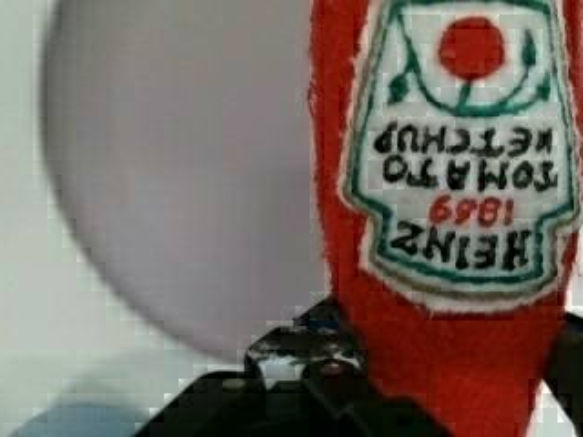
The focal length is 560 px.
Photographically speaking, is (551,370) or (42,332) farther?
(42,332)

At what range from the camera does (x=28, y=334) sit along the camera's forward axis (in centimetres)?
26.7

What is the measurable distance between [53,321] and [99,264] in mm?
33

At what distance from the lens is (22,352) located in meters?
0.267

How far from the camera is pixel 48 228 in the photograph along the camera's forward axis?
0.269 m

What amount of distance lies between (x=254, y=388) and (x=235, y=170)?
169mm

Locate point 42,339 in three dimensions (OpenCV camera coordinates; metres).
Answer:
(-0.114, 0.055, 0.267)

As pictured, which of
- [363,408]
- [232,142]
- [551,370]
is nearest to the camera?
[363,408]

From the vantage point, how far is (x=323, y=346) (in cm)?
12.2

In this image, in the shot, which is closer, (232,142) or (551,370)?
(551,370)

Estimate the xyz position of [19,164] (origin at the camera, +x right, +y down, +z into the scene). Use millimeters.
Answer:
(-126, -25, 269)

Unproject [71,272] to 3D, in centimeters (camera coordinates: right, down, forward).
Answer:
(-10.1, 2.5, 26.8)

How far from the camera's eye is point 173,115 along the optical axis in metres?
0.263

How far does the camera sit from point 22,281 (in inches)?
10.54

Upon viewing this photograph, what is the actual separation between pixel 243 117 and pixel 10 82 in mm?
109

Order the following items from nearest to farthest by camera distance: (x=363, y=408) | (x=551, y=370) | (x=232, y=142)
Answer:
(x=363, y=408), (x=551, y=370), (x=232, y=142)

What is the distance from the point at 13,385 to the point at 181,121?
0.143m

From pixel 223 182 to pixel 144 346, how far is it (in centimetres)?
8.4

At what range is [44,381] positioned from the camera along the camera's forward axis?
0.873 ft

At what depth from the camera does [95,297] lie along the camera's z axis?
26.7 centimetres

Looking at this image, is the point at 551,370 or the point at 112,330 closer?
the point at 551,370

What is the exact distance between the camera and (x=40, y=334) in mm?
267
